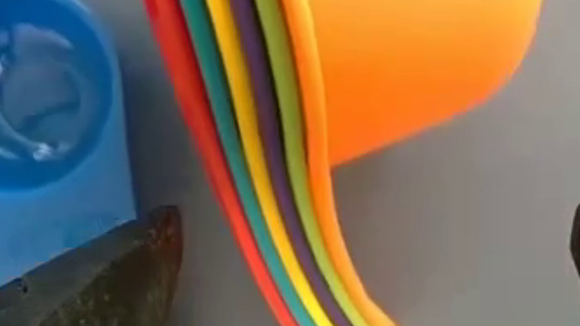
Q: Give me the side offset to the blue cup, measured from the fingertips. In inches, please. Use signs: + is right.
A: -3.5
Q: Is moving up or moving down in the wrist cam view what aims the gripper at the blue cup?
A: up
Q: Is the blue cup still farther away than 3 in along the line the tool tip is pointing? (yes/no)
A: no
